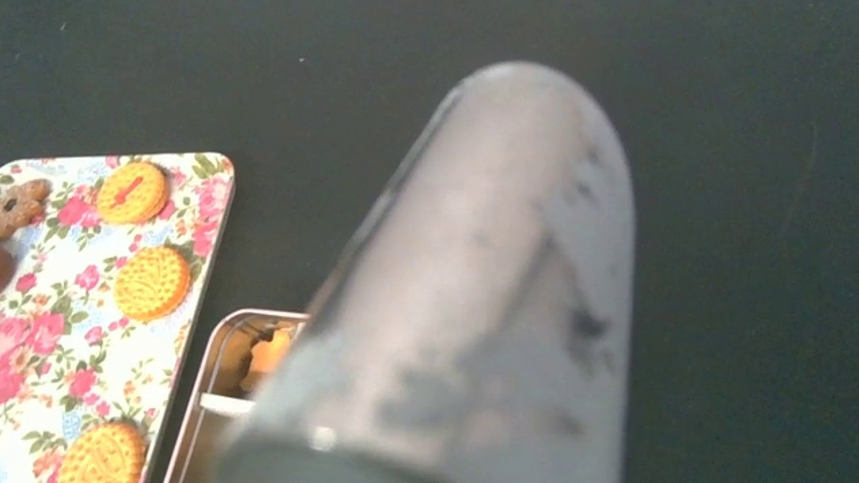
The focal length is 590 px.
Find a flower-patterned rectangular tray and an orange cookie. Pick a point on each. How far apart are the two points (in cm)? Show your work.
Flower-patterned rectangular tray: pixel (25, 368), depth: about 36.9 cm
Orange cookie: pixel (152, 281), depth: about 36.9 cm
Gap in the image plane: about 9.9 cm
Depth gap = 36.9 - 36.9 = 0.0 cm
Straight-line distance = sqrt(gap in the image plane^2 + depth gap^2) = sqrt(9.9^2 + 0.0^2) = 9.9 cm
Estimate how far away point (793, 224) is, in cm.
32.1
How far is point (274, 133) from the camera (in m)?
0.429
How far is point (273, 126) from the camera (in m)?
0.432
